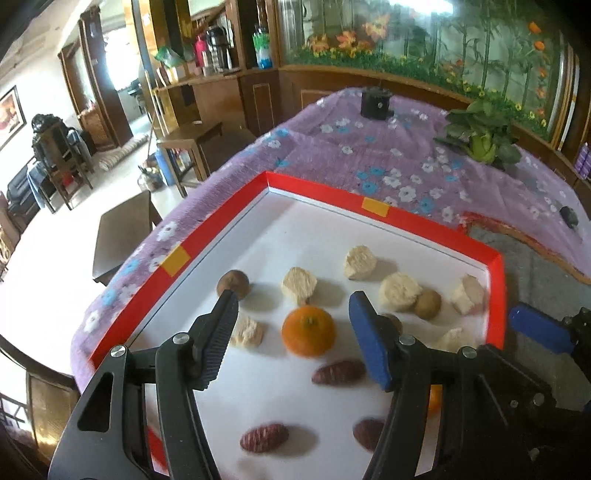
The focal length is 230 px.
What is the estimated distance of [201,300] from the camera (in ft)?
0.558

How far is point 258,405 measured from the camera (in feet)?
0.382

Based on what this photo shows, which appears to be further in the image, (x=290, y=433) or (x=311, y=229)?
(x=311, y=229)

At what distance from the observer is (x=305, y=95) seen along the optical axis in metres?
1.158

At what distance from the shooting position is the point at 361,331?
0.093m

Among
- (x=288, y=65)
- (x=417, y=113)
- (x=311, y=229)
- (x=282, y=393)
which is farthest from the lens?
(x=288, y=65)

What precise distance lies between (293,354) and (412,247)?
138mm

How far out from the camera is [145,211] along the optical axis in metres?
0.679

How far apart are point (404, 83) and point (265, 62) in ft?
2.622

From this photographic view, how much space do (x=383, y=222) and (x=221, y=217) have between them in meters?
0.154

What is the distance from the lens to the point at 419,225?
0.181 metres

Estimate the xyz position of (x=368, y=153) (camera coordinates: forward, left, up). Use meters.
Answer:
(0.306, -0.112, 0.131)

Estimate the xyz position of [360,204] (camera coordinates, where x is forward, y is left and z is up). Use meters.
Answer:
(0.204, -0.063, 0.035)

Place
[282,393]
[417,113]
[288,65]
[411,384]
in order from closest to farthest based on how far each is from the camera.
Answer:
[411,384]
[282,393]
[417,113]
[288,65]

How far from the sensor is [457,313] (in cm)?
14.1

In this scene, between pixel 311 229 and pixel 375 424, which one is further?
pixel 311 229

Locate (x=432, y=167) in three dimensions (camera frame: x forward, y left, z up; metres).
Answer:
(0.281, -0.209, 0.111)

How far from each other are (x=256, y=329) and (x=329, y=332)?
4.8 cm

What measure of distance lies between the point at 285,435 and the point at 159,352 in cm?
9.2

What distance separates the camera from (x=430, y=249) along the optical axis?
0.185 meters

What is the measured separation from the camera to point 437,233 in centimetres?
17.4

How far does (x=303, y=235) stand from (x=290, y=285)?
0.060m

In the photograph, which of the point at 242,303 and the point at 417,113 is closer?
the point at 242,303
